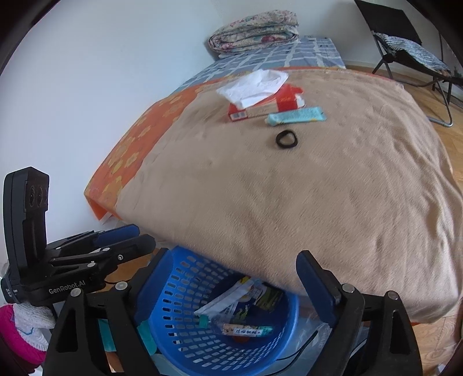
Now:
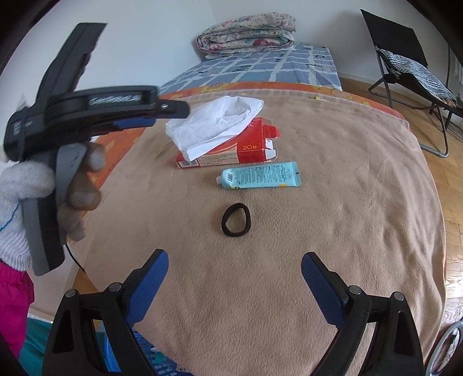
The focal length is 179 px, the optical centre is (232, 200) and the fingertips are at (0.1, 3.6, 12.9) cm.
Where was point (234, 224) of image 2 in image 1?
[285, 141]
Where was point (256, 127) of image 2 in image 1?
[286, 89]
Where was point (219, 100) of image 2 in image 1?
[256, 72]
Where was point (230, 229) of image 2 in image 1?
[284, 143]
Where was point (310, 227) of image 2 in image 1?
[339, 139]
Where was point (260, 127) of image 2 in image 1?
[290, 88]
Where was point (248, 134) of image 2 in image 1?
[282, 93]
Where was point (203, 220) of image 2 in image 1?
[260, 145]
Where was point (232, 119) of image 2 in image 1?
[269, 83]
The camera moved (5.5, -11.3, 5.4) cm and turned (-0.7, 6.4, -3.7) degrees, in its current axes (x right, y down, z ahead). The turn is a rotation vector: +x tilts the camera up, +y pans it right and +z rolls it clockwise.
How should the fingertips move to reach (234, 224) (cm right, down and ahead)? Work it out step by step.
Match in image 1: (285, 141)
Lens distortion: small
With the camera's turn undone = (285, 141) rotated by (0.7, -6.4, 3.7) degrees = (268, 143)
Parallax in y = 143 - 224 = -81 px
Pixels from centre = 143 - 200 = -57 px
Depth = (focal length · move down - pixels from centre · move ahead) / parallax = (179 · (-11.3) - (-57) · 5.4) / (-81) = (-2022.7 - (-307.8)) / (-81) = -1714.9 / (-81) = 21.2 cm
Right of the camera = (x - centre x) · depth / focal length = (234 - 232) · 21.2 / 179 = 0.2 cm
Down from the camera = (y - centre y) · depth / focal length = (224 - 200) · 21.2 / 179 = 2.8 cm
Offset = (right, down, depth) - fingertips = (0.2, 2.8, 21.2) - (0.1, 3.6, 12.9) = (0.1, -0.8, 8.3) cm
Between the fingers? no
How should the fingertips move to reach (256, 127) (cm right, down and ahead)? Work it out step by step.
Match in image 1: (286, 89)
Lens distortion: too large to triangulate
Depth by eye ≈ 25.1 cm
Right of the camera ≈ 3.5 cm
Down from the camera ≈ -11.0 cm
Offset = (right, down, depth) - fingertips = (3.5, -11.0, 25.1) - (0.1, 3.6, 12.9) = (3.4, -14.6, 12.2) cm
Between the fingers? no
